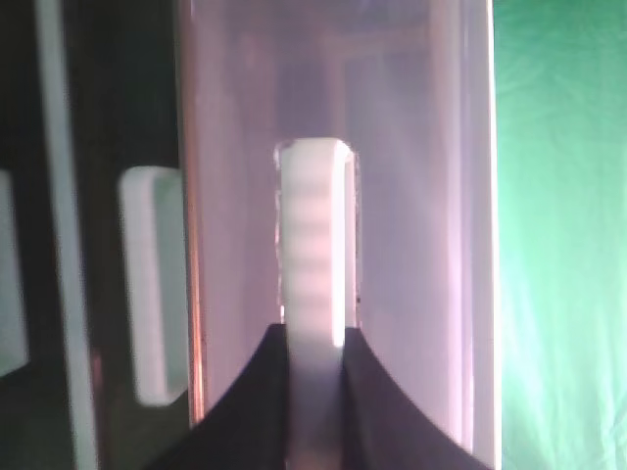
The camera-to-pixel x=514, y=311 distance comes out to 395 millimeters.
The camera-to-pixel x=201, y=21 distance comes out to 217 millimeters.
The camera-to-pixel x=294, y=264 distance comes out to 99 millimeters.
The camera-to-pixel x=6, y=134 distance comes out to 238 millimeters.
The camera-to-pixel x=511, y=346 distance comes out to 396 millimeters.
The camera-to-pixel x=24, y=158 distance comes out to 236 millimeters.
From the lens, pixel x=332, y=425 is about 96 millimeters away.
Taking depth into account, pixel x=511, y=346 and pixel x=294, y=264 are 354 millimeters apart.
